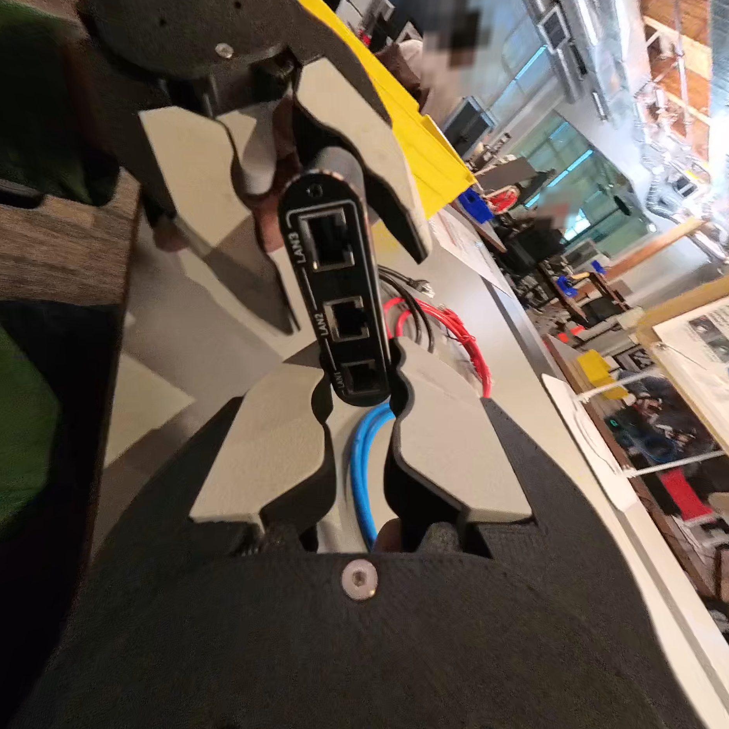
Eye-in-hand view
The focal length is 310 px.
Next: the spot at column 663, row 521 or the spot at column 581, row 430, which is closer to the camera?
The spot at column 581, row 430

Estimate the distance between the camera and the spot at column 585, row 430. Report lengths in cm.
About 52.6 cm

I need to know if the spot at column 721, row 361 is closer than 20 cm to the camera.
No

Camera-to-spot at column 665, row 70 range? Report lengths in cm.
About 437.3 cm

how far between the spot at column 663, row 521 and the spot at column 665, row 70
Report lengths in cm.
About 645.0 cm

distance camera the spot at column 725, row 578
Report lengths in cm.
About 130.3 cm

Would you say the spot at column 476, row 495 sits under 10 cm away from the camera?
Yes

